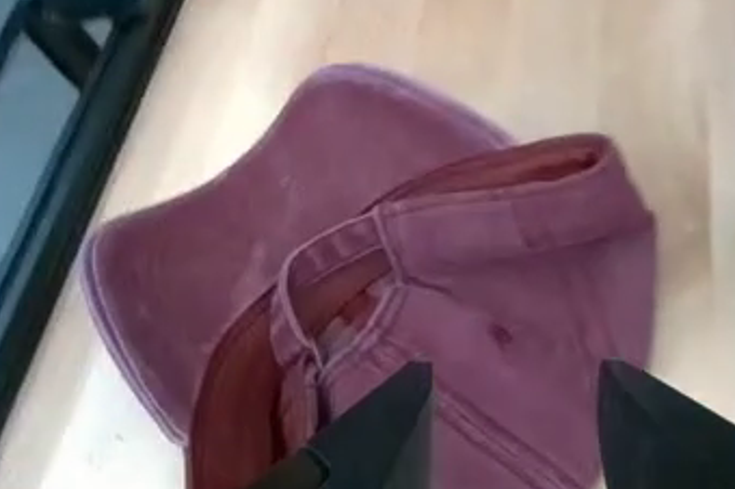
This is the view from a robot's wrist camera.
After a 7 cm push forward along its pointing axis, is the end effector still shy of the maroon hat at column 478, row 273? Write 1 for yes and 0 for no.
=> 1
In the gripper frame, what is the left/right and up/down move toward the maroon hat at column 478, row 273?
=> 0.3 cm to the left, 4.0 cm down
